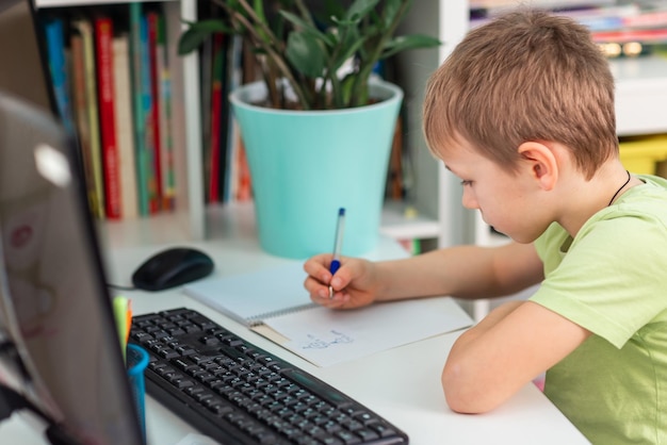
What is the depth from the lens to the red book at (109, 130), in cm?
234.7
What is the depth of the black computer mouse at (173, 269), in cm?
207.6
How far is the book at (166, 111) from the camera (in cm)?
238.6
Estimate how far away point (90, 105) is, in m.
2.341
